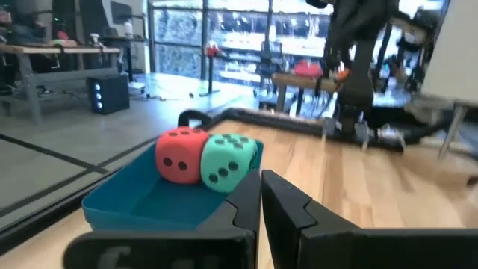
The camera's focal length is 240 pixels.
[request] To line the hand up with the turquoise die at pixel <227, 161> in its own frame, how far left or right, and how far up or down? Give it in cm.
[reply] left: 3.2, then down: 11.2
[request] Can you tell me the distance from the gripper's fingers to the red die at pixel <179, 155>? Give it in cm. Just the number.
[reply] 30.7
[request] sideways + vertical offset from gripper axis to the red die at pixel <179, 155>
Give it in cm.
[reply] left: 11.1, then down: 10.9
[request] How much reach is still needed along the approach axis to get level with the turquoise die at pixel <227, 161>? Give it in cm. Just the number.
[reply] 25.0
